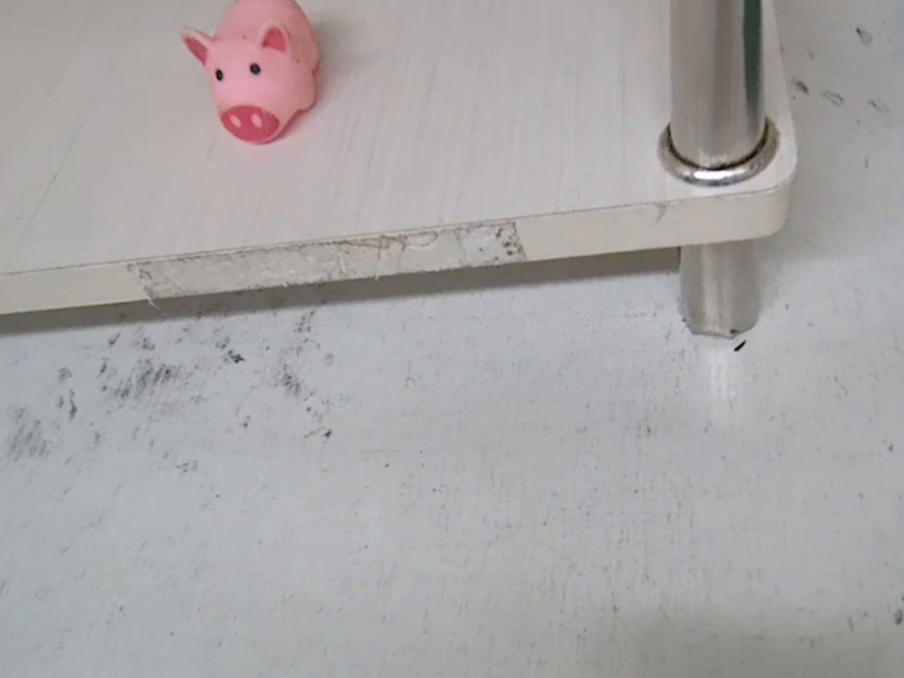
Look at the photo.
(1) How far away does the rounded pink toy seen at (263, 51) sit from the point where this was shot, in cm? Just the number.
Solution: 26.4
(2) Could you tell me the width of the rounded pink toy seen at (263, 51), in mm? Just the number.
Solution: 37
